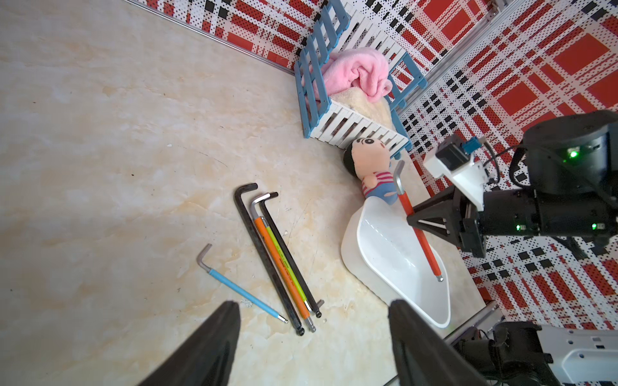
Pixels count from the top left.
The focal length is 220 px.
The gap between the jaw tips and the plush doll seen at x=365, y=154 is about 445 mm.
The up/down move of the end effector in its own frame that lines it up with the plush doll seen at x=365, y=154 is 69 mm down.
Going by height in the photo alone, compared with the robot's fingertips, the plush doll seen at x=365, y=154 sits higher.
